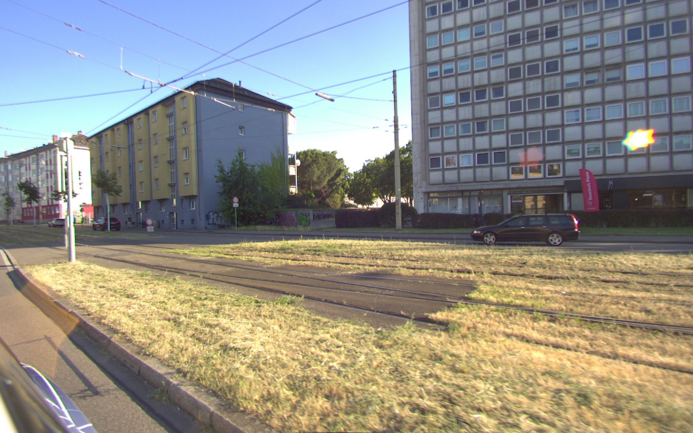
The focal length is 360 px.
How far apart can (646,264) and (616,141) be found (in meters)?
26.8

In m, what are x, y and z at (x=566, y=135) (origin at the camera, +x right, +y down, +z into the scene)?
(19.33, -6.64, 30.87)

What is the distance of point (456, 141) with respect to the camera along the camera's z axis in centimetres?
3476

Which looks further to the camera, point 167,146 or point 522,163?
point 167,146

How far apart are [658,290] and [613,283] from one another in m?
0.68

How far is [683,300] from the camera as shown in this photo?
17.8ft

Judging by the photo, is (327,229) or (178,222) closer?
(327,229)

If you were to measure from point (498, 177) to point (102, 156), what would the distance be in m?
60.8

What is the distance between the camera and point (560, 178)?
1225 inches

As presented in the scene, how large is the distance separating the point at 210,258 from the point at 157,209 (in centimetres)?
3934

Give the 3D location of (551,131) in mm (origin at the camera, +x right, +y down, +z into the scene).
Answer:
(21775, -8436, 37215)

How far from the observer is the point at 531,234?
16669 millimetres

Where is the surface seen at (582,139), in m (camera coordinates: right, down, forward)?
(20.36, -6.23, 30.37)

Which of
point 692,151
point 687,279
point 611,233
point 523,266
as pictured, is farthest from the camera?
point 692,151

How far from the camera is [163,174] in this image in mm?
44222

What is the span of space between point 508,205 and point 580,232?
1652cm

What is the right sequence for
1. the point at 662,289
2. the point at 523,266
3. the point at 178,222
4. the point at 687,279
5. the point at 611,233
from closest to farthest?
the point at 662,289 < the point at 687,279 < the point at 523,266 < the point at 611,233 < the point at 178,222

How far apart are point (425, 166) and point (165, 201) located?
1257 inches

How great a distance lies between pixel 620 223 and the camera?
23.2 m

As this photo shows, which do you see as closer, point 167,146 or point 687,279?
point 687,279

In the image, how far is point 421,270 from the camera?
8.64 metres

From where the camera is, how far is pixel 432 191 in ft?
117

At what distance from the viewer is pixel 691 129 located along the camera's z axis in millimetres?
27392
